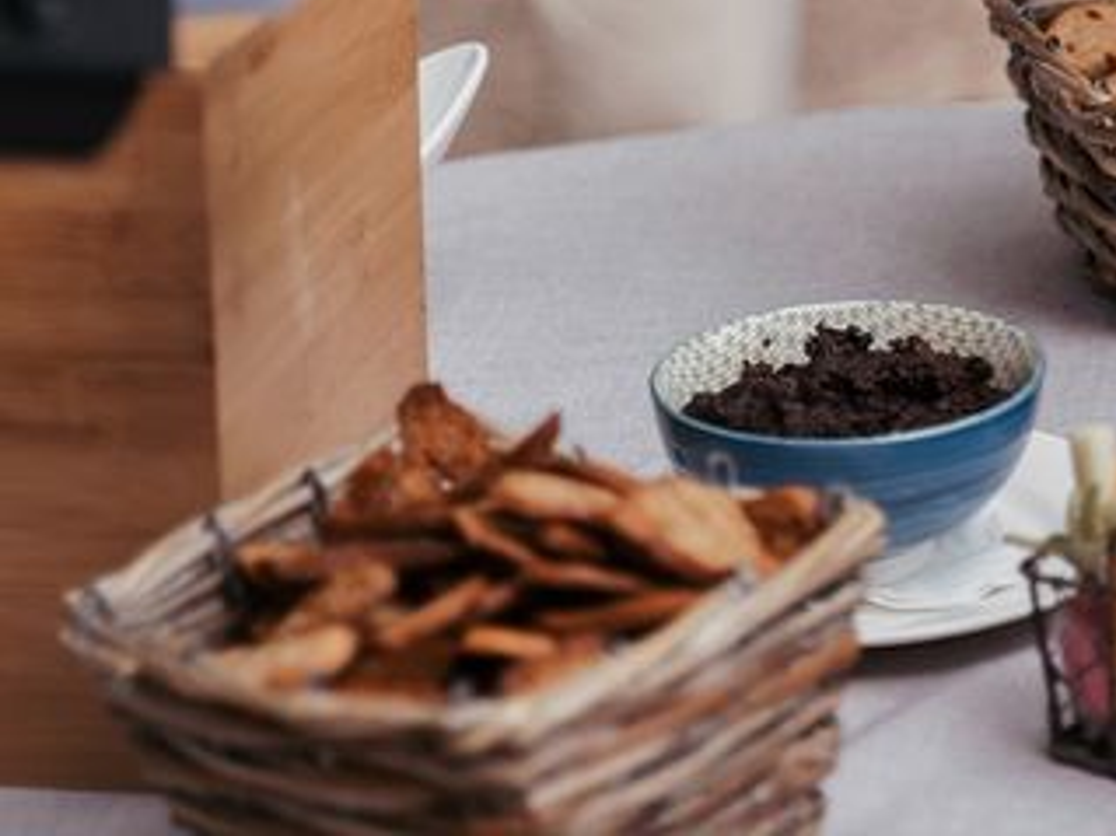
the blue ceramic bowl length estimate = 0.11 m.
